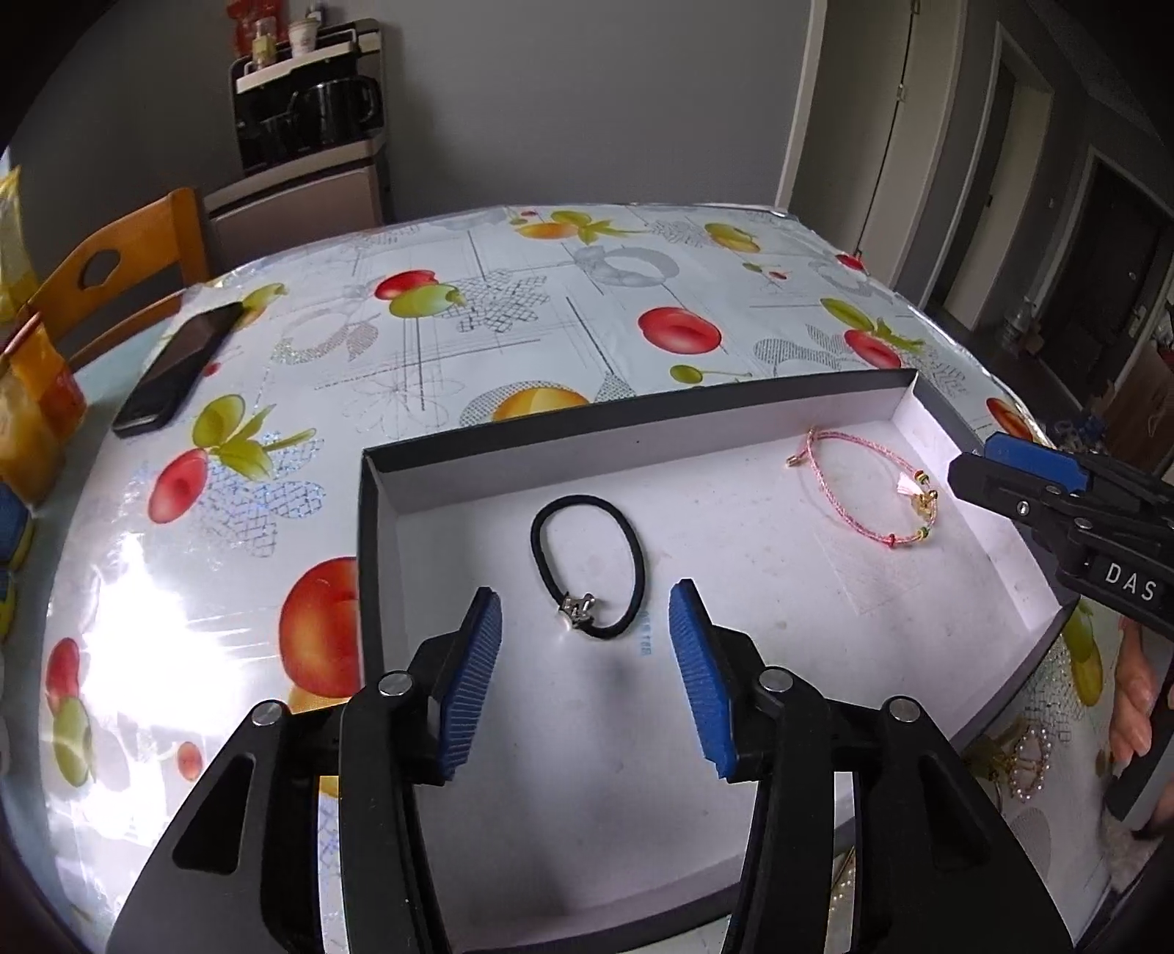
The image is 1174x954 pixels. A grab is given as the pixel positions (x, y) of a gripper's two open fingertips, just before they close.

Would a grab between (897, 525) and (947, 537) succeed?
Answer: No

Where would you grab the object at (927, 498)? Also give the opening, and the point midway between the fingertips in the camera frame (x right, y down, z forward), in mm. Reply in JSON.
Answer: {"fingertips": [[887, 476], [942, 538]], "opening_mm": 46, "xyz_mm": [171, 11, 191]}

